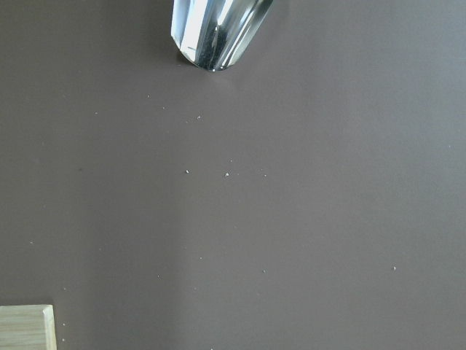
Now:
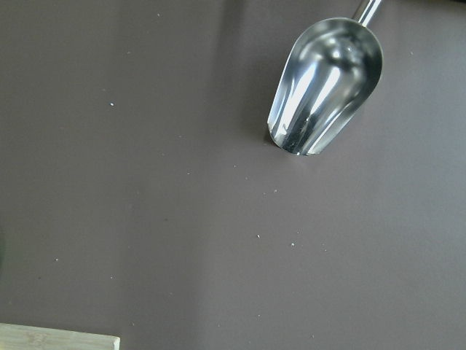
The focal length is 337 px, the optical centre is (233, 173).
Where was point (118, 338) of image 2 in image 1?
[49, 306]
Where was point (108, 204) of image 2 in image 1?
[13, 161]
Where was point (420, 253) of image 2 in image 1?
[373, 162]
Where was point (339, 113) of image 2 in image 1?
[253, 9]
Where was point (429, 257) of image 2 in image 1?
[383, 165]
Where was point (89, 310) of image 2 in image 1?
[14, 280]
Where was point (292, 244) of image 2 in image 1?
[226, 175]
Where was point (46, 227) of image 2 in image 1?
out of view
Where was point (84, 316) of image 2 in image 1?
[10, 288]
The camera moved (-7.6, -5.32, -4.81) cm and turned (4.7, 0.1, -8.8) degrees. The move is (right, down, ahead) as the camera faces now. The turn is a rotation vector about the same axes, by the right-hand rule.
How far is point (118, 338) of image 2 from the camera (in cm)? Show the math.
Match in image 1: (49, 306)
Lens distortion: small
Corrected for the turn = (49, 306) rotated by (-4.7, -0.1, 8.8) degrees = (21, 308)
Parallax in x = 21 − 118 = -97 px
Pixels from centre = 21 − 233 = -212 px
Depth = (focal length × move right − pixels from centre × move ahead) ÷ parallax = (337 × (-7.6) − (-212) × (-4.81)) ÷ (-97) = (-2561.2 − 1019.72) ÷ (-97) = -3580.92 ÷ (-97) = 36.9 cm
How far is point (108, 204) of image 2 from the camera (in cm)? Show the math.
Match in image 1: (13, 161)
Lens distortion: small
Corrected for the turn = (13, 161) rotated by (-4.7, -0.1, 8.8) degrees = (15, 155)
Parallax in x = 15 − 108 = -93 px
Pixels from centre = 15 − 233 = -218 px
Depth = (focal length × move right − pixels from centre × move ahead) ÷ parallax = (337 × (-7.6) − (-218) × (-4.81)) ÷ (-93) = (-2561.2 − 1048.58) ÷ (-93) = -3609.78 ÷ (-93) = 38.8 cm
